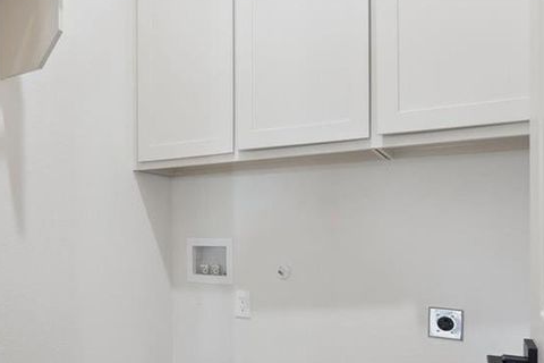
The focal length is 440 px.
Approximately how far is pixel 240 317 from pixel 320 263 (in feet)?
1.49

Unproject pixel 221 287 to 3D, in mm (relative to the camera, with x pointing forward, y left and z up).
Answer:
(2072, 252, -518)

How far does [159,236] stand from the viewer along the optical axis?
210 centimetres

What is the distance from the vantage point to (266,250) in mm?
2015

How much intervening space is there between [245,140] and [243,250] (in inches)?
22.3

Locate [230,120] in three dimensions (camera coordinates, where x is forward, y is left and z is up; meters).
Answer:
(1.79, 0.18, 0.24)

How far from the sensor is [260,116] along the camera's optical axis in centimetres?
175

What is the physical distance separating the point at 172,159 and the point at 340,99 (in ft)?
2.37

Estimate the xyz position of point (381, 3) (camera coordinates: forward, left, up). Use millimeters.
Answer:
(1611, -333, 568)

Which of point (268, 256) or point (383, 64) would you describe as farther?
point (268, 256)

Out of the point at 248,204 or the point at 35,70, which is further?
the point at 248,204

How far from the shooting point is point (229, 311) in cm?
204

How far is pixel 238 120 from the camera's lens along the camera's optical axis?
178cm

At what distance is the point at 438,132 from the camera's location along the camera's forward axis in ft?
5.06

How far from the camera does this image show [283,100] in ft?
5.63

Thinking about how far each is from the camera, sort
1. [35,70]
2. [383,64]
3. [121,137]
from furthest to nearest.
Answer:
[121,137] > [383,64] > [35,70]

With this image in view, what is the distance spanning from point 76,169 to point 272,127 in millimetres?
779

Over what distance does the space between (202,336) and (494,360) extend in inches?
57.4

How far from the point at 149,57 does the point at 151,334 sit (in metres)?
1.29

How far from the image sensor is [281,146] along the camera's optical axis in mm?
1713

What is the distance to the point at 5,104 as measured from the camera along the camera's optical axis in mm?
1344

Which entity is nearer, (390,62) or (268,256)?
(390,62)

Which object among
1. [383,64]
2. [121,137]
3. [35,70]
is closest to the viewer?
[35,70]
